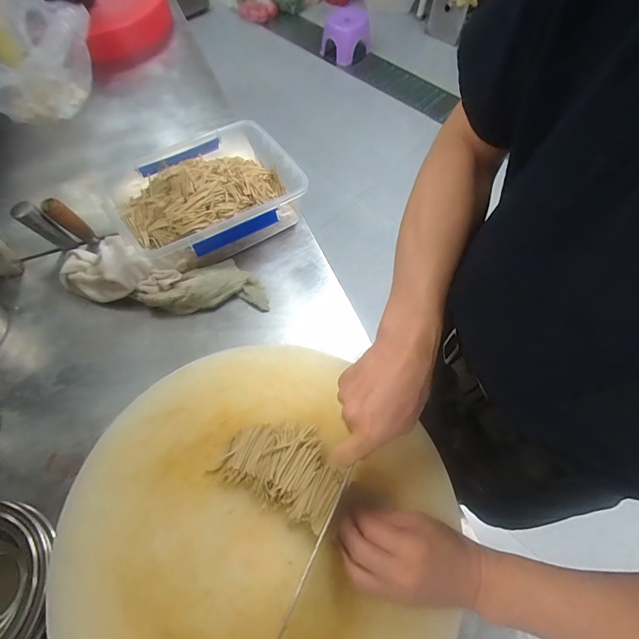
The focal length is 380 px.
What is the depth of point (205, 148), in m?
0.633
